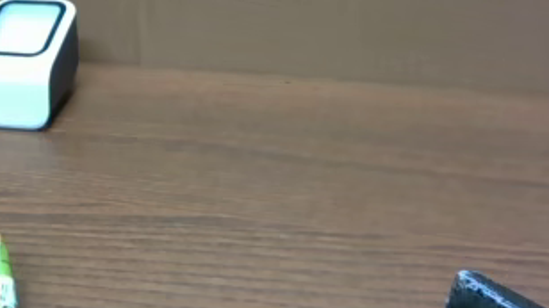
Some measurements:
Operator: What is the distance between the camera and the surface at x=182, y=81?
Robot: It's roughly 23.9 in from the lens.
Operator: The surface at x=41, y=86 — depth?
Robot: Maybe 18.5 in.
Operator: Is the surface at x=148, y=82 set back farther from the camera than the surface at x=104, y=125?
Robot: yep
Operator: What depth would a depth sensor at the camera report for the surface at x=535, y=79?
Robot: The depth is 24.9 in.
